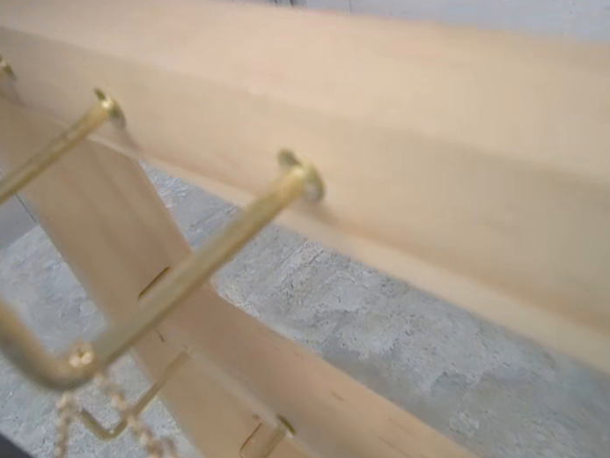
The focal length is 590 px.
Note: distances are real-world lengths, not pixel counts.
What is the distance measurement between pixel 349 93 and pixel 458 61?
1.0 cm

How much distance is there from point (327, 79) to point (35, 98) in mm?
77

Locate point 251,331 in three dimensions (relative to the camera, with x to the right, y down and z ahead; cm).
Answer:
(-1.5, 2.6, 16.2)

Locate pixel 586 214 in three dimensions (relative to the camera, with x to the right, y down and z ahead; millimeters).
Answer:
(20, -1, 42)

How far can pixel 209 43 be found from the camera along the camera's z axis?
70 mm

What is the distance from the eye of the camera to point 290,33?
0.06m

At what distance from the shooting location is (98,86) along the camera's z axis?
0.290 ft

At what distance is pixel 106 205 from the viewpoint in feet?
0.52

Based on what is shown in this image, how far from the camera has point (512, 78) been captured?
0.05 metres

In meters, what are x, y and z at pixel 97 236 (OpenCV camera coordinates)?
(-0.058, 0.002, 0.162)

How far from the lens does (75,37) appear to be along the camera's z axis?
0.285 ft

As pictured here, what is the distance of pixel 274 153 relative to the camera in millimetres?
66

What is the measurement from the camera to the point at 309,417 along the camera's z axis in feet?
0.47

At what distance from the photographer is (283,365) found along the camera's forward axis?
0.497 feet

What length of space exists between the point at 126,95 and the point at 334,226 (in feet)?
0.13
